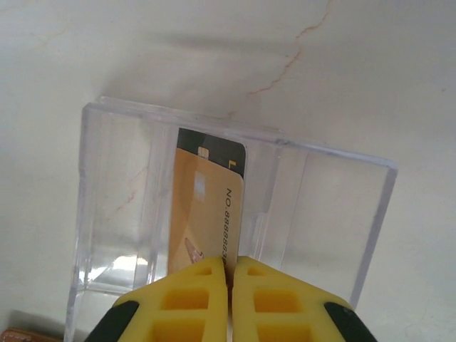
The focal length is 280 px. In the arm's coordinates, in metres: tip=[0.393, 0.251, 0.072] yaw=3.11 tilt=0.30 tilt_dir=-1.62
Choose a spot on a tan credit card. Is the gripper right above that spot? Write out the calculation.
Tan credit card: at (208, 189)
Spot straight below the gripper: (229, 216)
Gap right in the image ≈ -0.008 m
Gap up in the image ≈ 0.027 m
Image right, in the arm's axes = (cos(yaw), sin(yaw)) = (cos(3.11), sin(3.11)) = (-1.000, 0.032)
Image up, in the arm's axes = (-sin(yaw), cos(yaw)) = (-0.032, -1.000)
Move = gap right × image right + gap up × image up = -0.008 × (-1.000, 0.032) + 0.027 × (-0.032, -1.000) = (0.007, -0.027) m
Goal = tip + move = (0.393, 0.251) + (0.007, -0.027) = (0.400, 0.224) m
Distance to move = √(0.007² + (-0.027)²) = 0.028 m
Lined up (within 0.02 m)? 0.028 ≥ 0.02, so no
